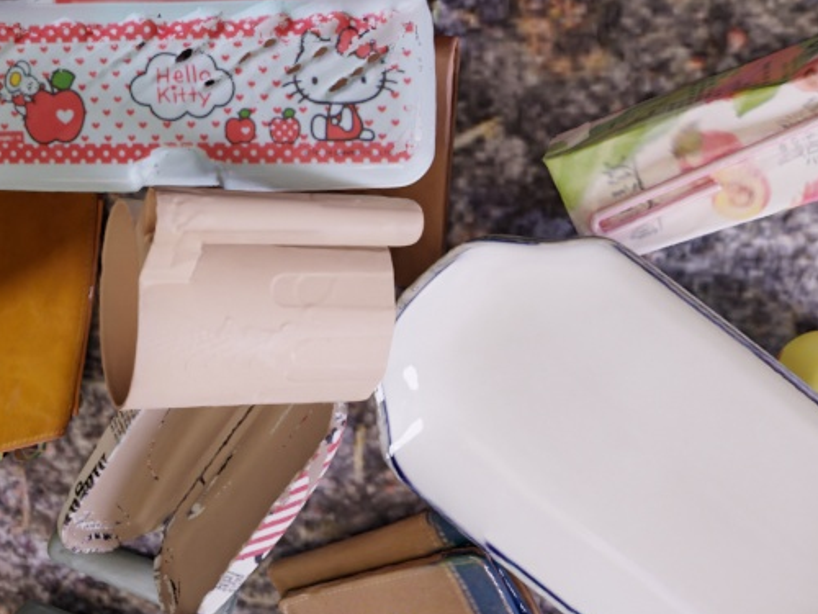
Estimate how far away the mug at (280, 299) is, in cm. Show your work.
Edge pixels: (99, 299), (395, 299)
Real size ≈ 11.6 cm
Apparent size = 395 − 99 = 296 px
Focal length ≈ 1500 px
Distance from the camera = focal length × real size ÷ apparent size = 1500 × 11.6 ÷ 296 = 58.8 cm
